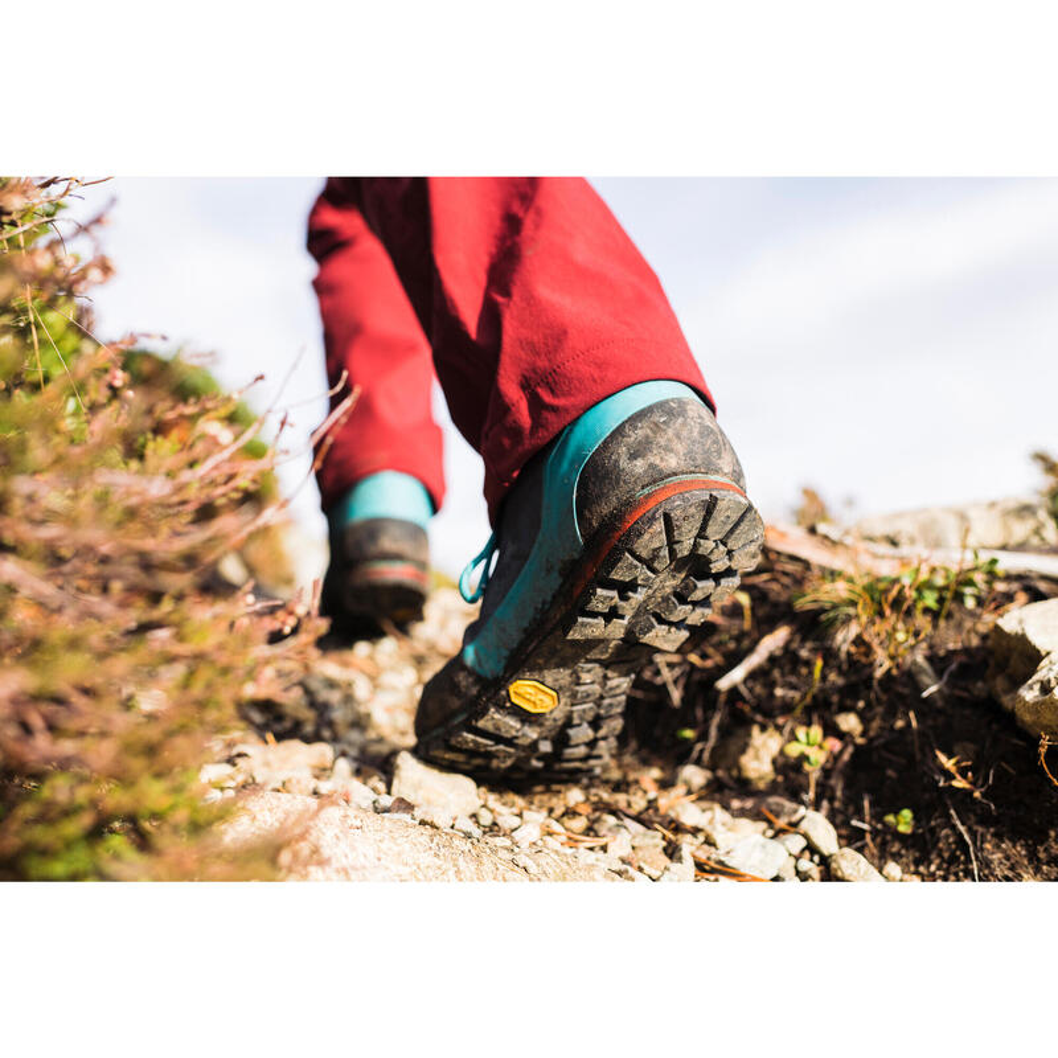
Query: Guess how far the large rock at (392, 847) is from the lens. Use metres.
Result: Around 0.567 metres
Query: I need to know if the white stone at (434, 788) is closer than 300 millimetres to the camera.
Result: No
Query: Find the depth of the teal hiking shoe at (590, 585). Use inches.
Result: Around 23.0 inches
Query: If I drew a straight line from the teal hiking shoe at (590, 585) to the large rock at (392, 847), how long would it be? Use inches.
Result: Around 5.9 inches
